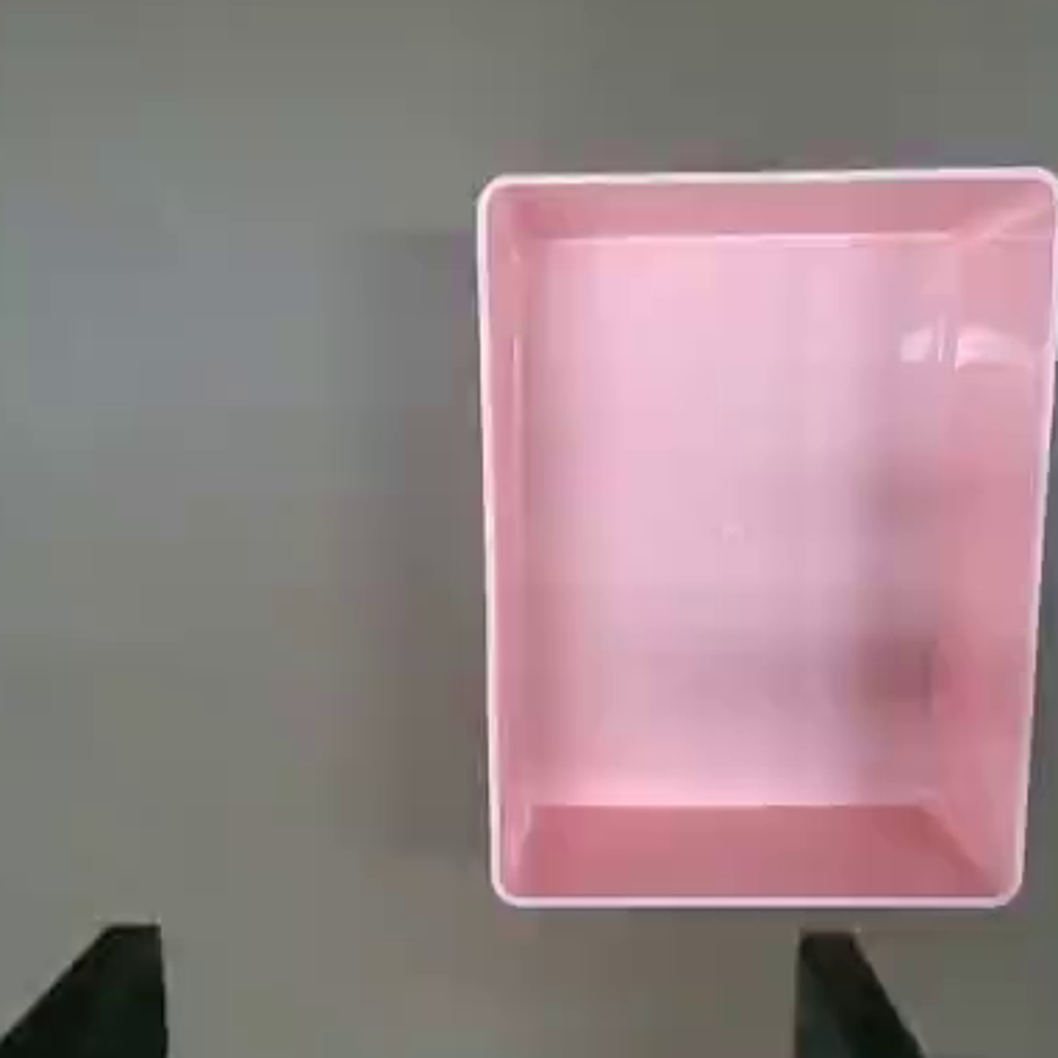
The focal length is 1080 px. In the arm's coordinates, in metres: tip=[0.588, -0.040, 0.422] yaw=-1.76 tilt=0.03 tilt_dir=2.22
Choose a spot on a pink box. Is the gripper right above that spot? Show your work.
Pink box: pixel (765, 545)
Spot straight below the gripper: (557, 576)
Gap right in the picture ~ 0.109 m
Gap up in the picture ~ 0.017 m
Picture right, in the arm's axes = (cos(yaw), sin(yaw)) = (cos(-1.76), sin(-1.76)) = (-0.188, -0.982)
Picture up, in the arm's axes = (-sin(yaw), cos(yaw)) = (0.982, -0.188)
Move = gap right * picture right + gap up * picture up = 0.109 * (-0.188, -0.982) + 0.017 * (0.982, -0.188) = (-0.004, -0.110) m
Goal = tip + move = (0.588, -0.040) + (-0.004, -0.110) = (0.584, -0.150) m
Length of the move = sqrt((-0.004)**2 + (-0.110)**2) = 0.110 m
Lined up (within 0.02 m)? 0.110 >= 0.02, so no
